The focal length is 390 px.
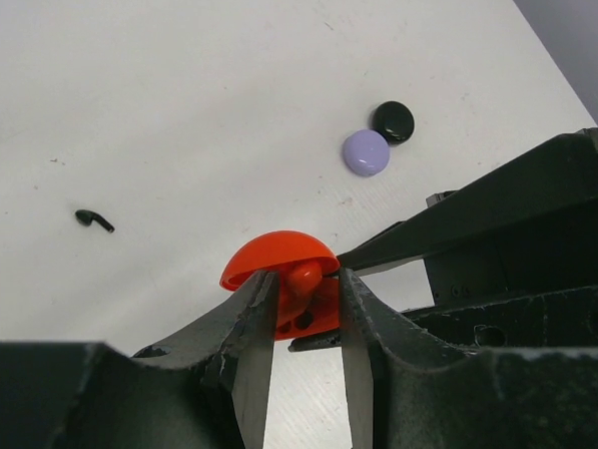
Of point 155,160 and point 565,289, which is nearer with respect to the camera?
point 565,289

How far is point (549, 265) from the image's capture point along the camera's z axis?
0.441 feet

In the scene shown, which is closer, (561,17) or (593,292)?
(593,292)

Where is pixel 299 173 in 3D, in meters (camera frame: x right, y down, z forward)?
(0.000, -0.052, 0.404)

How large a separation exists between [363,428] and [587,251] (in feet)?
0.32

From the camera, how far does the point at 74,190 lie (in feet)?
1.12

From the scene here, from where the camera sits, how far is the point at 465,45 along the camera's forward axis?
505mm

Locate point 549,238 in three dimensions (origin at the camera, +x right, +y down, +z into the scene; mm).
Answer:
(87, 5, 133)

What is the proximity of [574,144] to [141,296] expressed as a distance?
0.33 meters

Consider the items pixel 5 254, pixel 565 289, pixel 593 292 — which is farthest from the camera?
pixel 5 254

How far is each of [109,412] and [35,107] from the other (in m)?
0.40

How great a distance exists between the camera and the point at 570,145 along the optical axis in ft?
0.38

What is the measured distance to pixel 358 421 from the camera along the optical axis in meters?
0.08

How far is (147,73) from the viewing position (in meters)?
0.38

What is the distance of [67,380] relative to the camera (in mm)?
32

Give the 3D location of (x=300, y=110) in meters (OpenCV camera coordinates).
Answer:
(0.001, -0.121, 0.418)

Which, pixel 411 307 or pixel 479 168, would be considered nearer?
pixel 411 307

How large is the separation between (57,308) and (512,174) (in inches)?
13.40

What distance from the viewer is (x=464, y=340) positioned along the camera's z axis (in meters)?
0.14

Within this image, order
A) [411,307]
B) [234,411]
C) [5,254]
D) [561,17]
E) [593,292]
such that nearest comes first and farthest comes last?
[234,411]
[593,292]
[5,254]
[411,307]
[561,17]

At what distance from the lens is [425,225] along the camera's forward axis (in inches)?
5.82

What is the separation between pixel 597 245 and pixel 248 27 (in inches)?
15.72

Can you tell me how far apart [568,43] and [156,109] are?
570 millimetres
